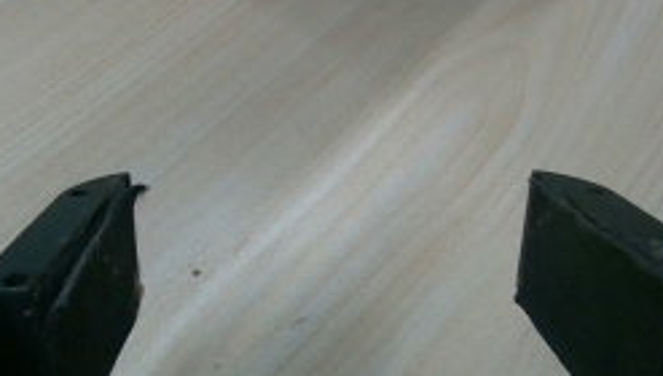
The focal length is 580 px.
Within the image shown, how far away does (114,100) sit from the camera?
156 mm

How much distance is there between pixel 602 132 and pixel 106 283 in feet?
0.467

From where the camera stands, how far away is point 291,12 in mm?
179

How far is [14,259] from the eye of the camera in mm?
69

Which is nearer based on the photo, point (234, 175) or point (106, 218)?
point (106, 218)

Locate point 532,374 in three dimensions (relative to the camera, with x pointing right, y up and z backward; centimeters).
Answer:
(4.4, -4.1, -13.4)

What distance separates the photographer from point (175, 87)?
0.527 feet

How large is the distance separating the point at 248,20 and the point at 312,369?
105mm

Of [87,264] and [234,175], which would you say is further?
[234,175]

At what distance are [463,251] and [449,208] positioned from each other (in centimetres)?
1.2

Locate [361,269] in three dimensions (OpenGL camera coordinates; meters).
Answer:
(0.007, -0.019, -0.141)

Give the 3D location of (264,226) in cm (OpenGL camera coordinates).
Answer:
(-1.7, -0.9, -14.3)

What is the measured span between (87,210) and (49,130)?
8.2 cm

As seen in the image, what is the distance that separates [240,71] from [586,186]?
104mm

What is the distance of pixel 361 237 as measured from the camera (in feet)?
0.475

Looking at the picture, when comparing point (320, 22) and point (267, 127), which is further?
point (320, 22)

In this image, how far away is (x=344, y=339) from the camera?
132 millimetres

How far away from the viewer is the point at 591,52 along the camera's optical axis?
0.185 metres

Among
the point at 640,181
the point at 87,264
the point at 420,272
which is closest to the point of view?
the point at 87,264

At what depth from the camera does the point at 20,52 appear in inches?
6.33

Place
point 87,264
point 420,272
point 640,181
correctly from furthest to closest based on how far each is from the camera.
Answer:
point 640,181 > point 420,272 > point 87,264

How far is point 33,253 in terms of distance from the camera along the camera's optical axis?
0.070 meters

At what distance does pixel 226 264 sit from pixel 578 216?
0.264ft
